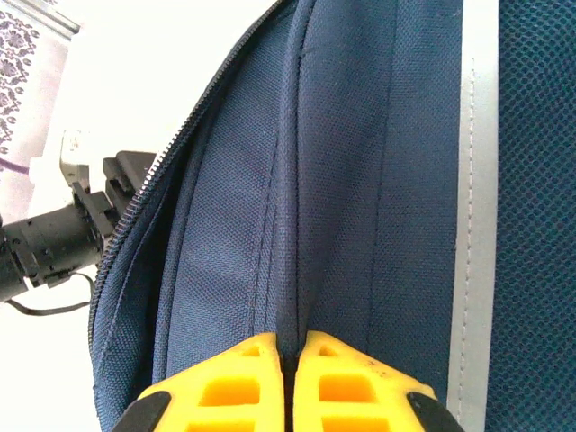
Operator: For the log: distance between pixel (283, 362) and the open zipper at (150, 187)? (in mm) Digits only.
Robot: 68
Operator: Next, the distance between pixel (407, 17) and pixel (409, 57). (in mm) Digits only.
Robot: 14
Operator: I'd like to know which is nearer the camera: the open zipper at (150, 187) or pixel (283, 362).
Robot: pixel (283, 362)
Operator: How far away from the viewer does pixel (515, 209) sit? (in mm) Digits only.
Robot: 105
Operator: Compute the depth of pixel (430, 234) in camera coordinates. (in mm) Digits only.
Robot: 106
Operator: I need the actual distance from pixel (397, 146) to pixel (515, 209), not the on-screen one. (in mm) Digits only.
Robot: 39
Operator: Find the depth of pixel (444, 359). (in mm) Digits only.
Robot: 103
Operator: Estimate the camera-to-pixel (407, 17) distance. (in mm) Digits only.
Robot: 117
